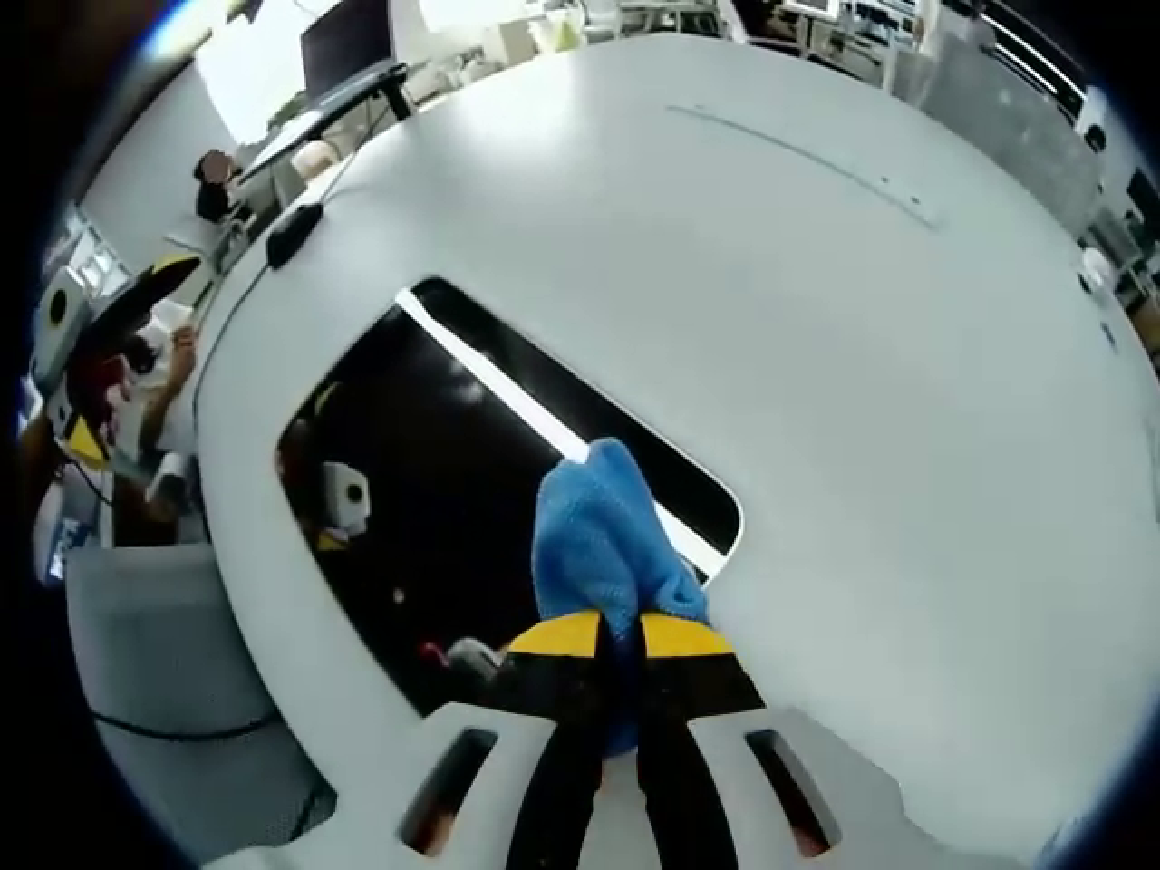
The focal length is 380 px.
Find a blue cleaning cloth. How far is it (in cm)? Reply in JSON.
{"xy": [606, 557], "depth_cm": 11.6}
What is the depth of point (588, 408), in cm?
16.0
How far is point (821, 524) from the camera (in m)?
0.13
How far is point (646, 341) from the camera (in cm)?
17.3
